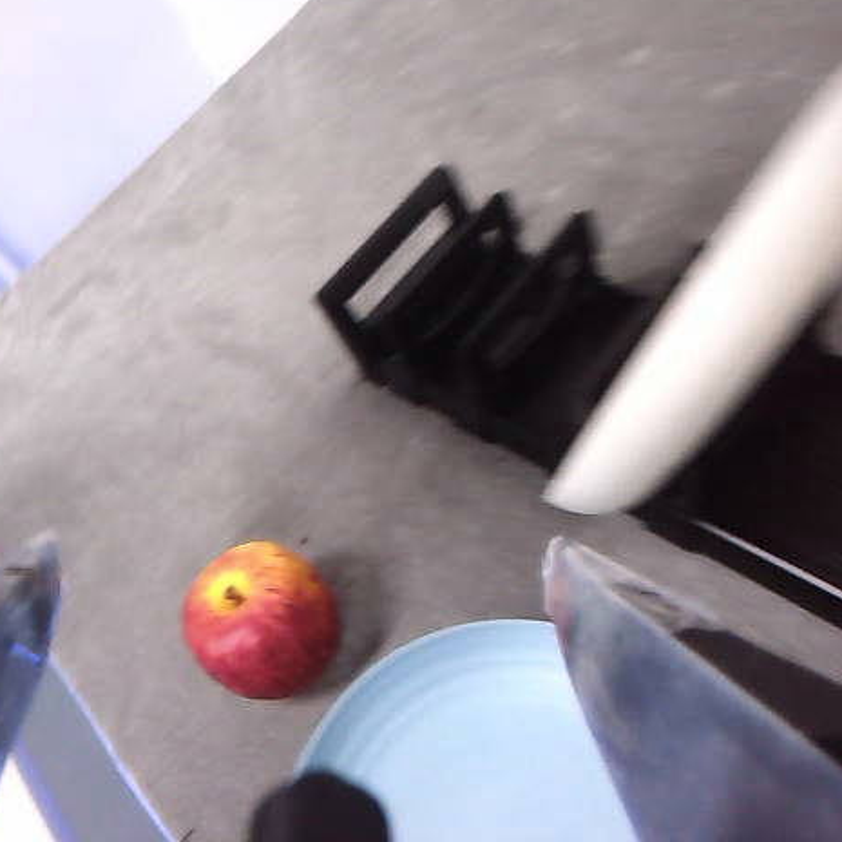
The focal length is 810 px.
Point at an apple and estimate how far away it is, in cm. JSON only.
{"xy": [261, 618], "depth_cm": 37.6}
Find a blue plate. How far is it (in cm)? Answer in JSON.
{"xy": [475, 743], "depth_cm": 35.9}
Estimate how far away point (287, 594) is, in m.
0.380
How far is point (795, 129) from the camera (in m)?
0.481
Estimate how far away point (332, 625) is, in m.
0.399
